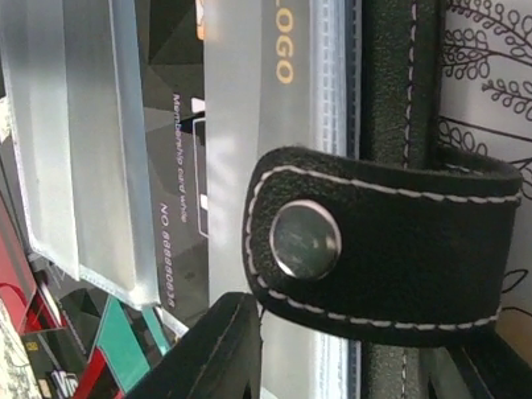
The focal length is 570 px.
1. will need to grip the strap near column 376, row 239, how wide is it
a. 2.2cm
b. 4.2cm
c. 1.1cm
a.
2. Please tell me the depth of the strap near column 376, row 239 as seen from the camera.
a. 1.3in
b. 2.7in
b.
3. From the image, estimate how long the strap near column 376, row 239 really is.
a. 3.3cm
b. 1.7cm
a.
